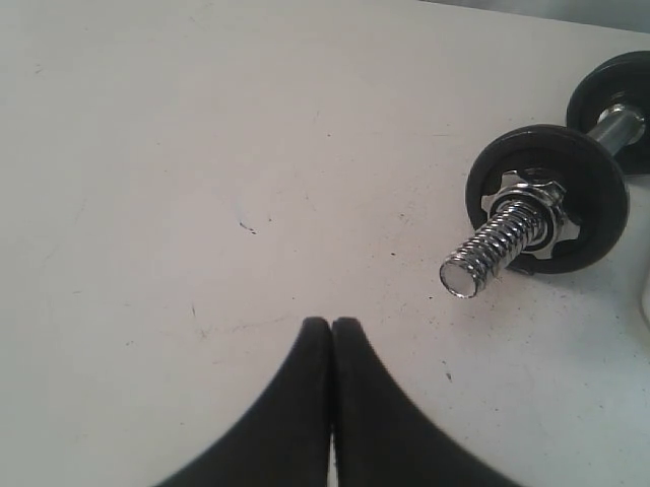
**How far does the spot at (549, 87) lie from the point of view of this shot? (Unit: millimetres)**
Approx. 496 mm.

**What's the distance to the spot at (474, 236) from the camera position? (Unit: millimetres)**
Approx. 234 mm.

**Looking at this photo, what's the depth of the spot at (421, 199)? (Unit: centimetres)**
Approx. 33.5 cm.

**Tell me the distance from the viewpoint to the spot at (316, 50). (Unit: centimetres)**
Approx. 49.8 cm.

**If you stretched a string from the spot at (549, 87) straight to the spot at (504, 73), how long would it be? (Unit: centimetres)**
Approx. 4.6 cm.

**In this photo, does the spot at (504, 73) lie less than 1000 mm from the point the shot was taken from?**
Yep.

